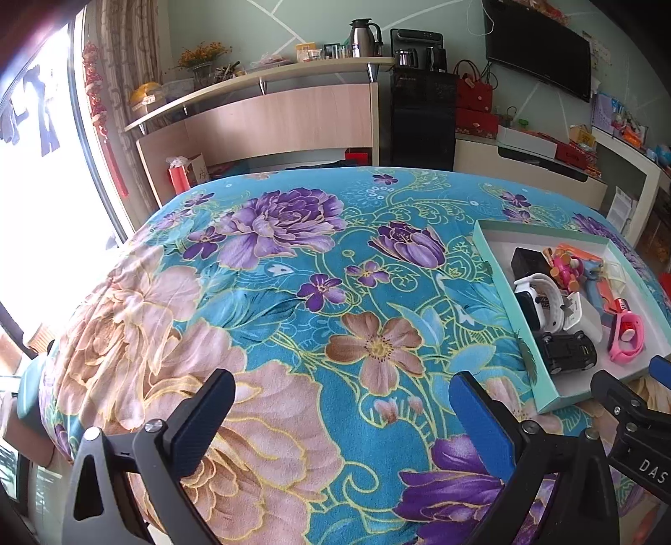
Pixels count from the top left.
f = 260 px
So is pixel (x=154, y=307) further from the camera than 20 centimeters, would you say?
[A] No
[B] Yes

B

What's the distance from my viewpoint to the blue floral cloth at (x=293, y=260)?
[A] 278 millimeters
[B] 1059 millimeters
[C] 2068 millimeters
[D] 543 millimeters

A

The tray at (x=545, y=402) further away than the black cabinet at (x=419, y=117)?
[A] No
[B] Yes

A

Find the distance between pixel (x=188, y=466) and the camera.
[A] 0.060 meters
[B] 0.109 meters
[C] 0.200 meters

A

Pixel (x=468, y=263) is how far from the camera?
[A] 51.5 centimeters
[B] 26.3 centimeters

B

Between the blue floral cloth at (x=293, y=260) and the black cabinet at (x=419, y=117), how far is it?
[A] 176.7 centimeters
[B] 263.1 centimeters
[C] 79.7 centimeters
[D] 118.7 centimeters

D

